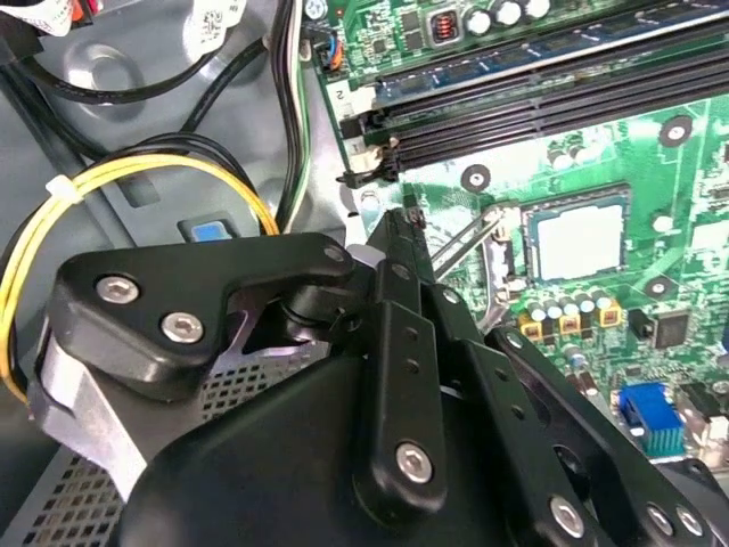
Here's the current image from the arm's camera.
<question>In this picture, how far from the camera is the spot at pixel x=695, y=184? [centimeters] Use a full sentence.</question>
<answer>In this image, the depth of the spot at pixel x=695, y=184 is roughly 18.0 centimeters.</answer>
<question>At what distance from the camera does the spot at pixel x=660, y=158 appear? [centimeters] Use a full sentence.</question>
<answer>Relative to the camera, the spot at pixel x=660, y=158 sits at a depth of 17.5 centimeters.</answer>
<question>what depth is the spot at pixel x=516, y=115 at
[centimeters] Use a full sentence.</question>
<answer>The depth of the spot at pixel x=516, y=115 is 16.1 centimeters.</answer>
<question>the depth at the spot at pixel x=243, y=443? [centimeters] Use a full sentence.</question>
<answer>Seen from the camera, the spot at pixel x=243, y=443 lies at a depth of 6.1 centimeters.</answer>
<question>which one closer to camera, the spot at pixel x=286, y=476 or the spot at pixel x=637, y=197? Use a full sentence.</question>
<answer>Looking at the spot at pixel x=286, y=476 and the spot at pixel x=637, y=197, the camera sits closer to the spot at pixel x=286, y=476.</answer>
